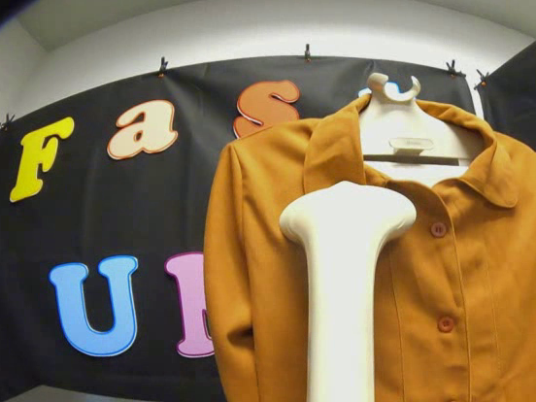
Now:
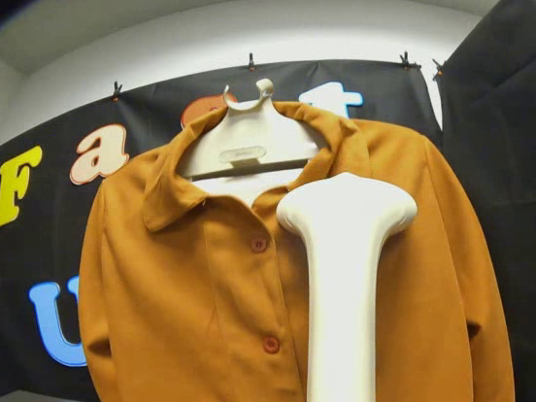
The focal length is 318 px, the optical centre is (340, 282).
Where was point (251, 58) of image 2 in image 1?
[308, 49]
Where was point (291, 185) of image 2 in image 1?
[460, 180]
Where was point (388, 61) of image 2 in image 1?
[437, 67]
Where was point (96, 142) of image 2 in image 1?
[139, 116]
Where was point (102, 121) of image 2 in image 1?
[146, 96]
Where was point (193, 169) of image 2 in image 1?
[359, 151]
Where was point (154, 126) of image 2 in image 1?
[206, 106]
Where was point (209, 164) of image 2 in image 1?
[369, 147]
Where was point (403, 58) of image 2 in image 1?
[450, 66]
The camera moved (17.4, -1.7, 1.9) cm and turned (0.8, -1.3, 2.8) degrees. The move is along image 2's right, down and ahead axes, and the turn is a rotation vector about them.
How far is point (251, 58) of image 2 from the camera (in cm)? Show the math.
Match in image 1: (308, 49)
Lens distortion: too large to triangulate
Depth ≈ 84.0 cm
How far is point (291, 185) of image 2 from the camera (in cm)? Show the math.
Match in image 1: (460, 180)
Lens distortion: too large to triangulate
Depth ≈ 27.2 cm
